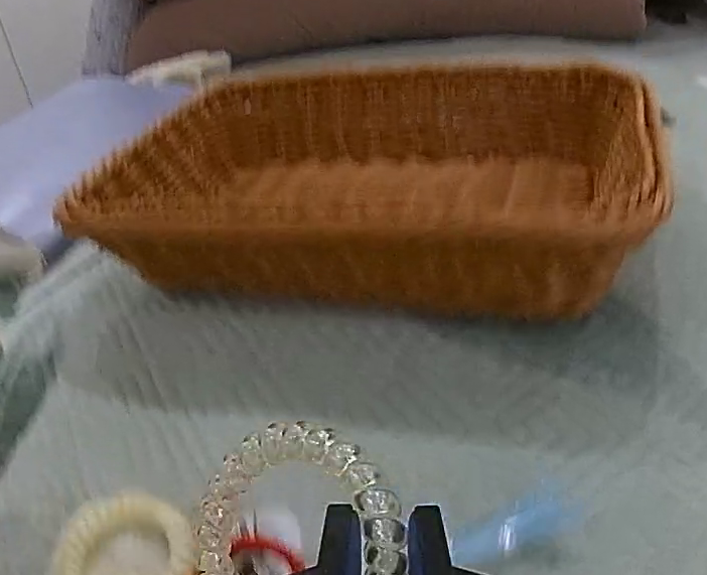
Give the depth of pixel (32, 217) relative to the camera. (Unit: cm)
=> 39.8 centimetres
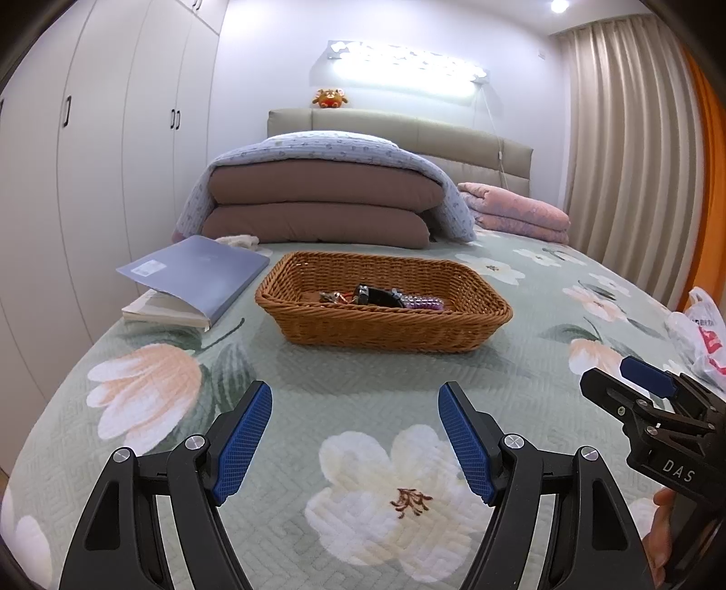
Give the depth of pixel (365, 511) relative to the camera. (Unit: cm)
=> 15.2 centimetres
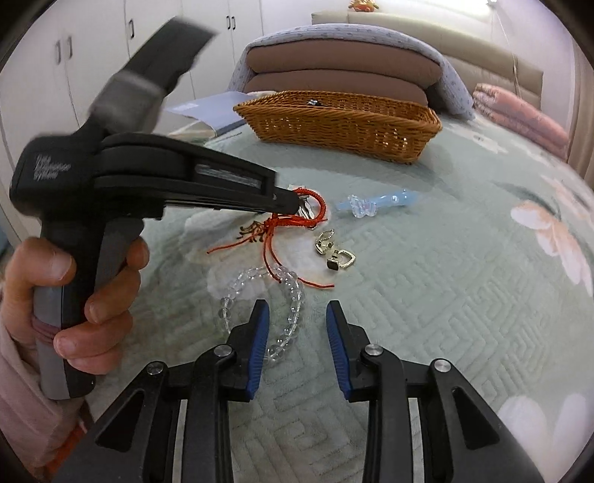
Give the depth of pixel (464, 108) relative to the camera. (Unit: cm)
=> 50.8 centimetres
